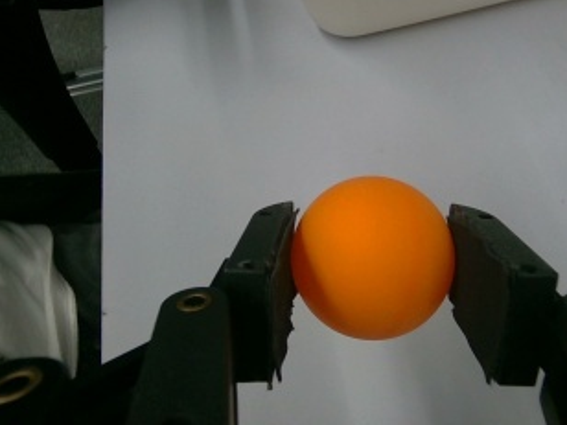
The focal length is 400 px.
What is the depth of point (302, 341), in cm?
20.0
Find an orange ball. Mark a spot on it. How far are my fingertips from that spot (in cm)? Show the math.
Where the fingertips would meet: pixel (362, 227), depth ≈ 11.2 cm
Orange ball: pixel (372, 243), depth ≈ 8.4 cm
Forward = object depth - fingertip depth = 8.4 - 11.2 = -2.8 cm
Right of the fingertips ≈ 0.0 cm
Down from the fingertips ≈ 0.2 cm
Total distance = sqrt(forward^2 + right^2 + down^2) = sqrt((-2.8)^2 + 0.0^2 + 0.2^2) = 2.8 cm
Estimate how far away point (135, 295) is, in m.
0.217
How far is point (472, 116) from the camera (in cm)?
24.8
